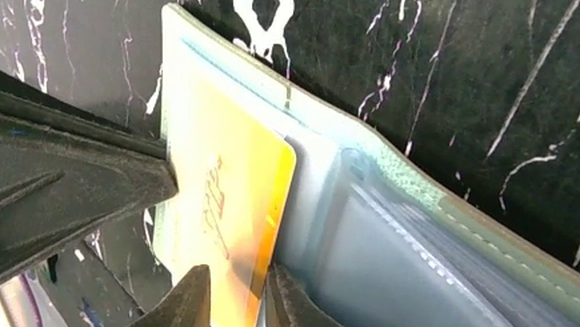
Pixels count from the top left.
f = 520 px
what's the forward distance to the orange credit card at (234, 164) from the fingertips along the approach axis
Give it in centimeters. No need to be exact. Estimated 2 centimeters.
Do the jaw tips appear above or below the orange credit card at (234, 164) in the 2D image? The jaw tips appear below the orange credit card at (234, 164) in the 2D image.
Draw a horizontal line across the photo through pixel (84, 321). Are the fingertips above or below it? In the photo, the fingertips are above pixel (84, 321).
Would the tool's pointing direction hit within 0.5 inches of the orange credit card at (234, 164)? No.
